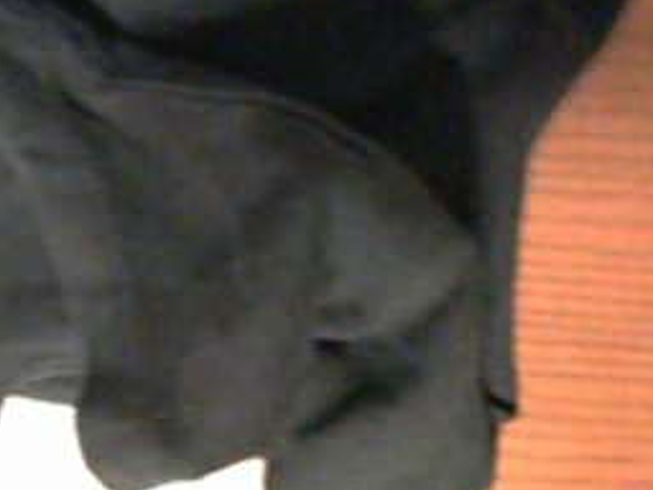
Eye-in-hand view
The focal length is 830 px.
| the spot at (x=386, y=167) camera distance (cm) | 18 |
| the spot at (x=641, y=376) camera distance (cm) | 21 |
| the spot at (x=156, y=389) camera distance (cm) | 18 |
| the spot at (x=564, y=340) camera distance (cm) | 20 |
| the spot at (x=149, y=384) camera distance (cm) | 18 |
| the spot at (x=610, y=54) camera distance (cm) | 19 |
